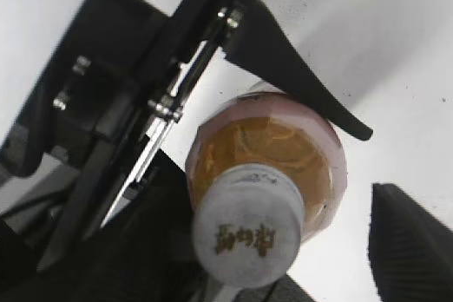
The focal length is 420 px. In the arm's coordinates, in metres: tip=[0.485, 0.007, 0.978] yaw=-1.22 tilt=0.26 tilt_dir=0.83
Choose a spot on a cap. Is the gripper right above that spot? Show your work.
Cap: at (248, 236)
Going straight down, the gripper lands at: (270, 218)
Error right in the image ≈ -0.004 m
Error up in the image ≈ -0.001 m
Image right, in the arm's axes = (cos(yaw), sin(yaw)) = (cos(-1.22), sin(-1.22)) = (0.344, -0.939)
Image up, in the arm's axes = (-sin(yaw), cos(yaw)) = (0.939, 0.344)
Move = error right × image right + error up × image up = -0.004 × (0.344, -0.939) + (-0.001) × (0.939, 0.344) = (-0.002, 0.003) m
Goal = tip + move = (0.485, 0.007) + (-0.002, 0.003) = (0.483, 0.010) m
Distance to move = √((-0.002)² + 0.003²) = 0.004 m
Lined up (within 0.02 m)? 0.004 < 0.02, so yes
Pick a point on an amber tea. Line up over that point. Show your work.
Amber tea: at (272, 146)
Going straight down, the gripper lands at: (270, 218)
Error right in the image ≈ -0.002 m
Error up in the image ≈ 0.015 m
Image right, in the arm's axes = (cos(yaw), sin(yaw)) = (cos(-1.22), sin(-1.22)) = (0.344, -0.939)
Image up, in the arm's axes = (-sin(yaw), cos(yaw)) = (0.939, 0.344)
Move = error right × image right + error up × image up = -0.002 × (0.344, -0.939) + 0.015 × (0.939, 0.344) = (0.013, 0.007) m
Goal = tip + move = (0.485, 0.007) + (0.013, 0.007) = (0.498, 0.014) m
Distance to move = √(0.013² + 0.007²) = 0.015 m
Lined up already (within 0.02 m)? 0.015 < 0.02, so yes
